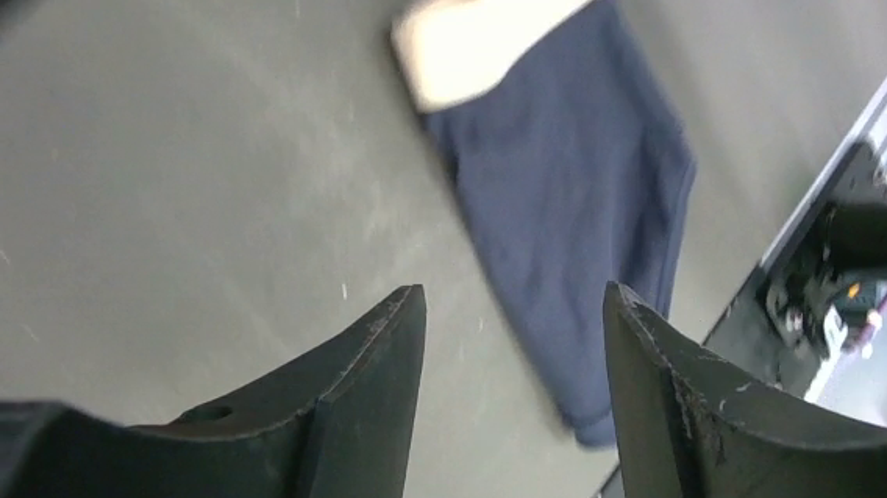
Question for the scene: gripper goes 3 inches ahead in its facing direction — is the dark cloth seen at column 570, row 160 still beyond it?
yes

Tell me the sideways offset of the dark cloth seen at column 570, row 160 relative to the end effector. Give it in inches. Reply in plain English.
Roughly 1.3 inches to the right for the dark cloth seen at column 570, row 160.

